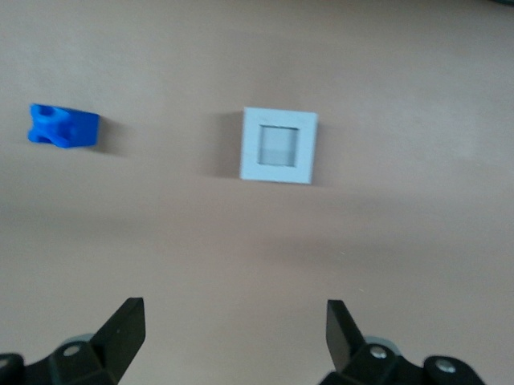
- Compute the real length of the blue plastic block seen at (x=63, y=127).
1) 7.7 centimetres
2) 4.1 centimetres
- 1) 7.7 centimetres
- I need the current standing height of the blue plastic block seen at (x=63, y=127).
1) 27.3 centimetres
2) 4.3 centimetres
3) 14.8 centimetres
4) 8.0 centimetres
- 4) 8.0 centimetres
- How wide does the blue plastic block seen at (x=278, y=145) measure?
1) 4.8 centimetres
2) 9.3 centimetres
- 2) 9.3 centimetres
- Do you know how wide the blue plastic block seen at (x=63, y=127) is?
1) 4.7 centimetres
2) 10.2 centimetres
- 1) 4.7 centimetres
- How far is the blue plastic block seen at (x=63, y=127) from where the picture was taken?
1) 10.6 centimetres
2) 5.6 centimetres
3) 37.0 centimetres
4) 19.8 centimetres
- 3) 37.0 centimetres
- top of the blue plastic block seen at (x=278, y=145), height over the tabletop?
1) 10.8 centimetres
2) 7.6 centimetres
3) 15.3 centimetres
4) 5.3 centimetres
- 2) 7.6 centimetres
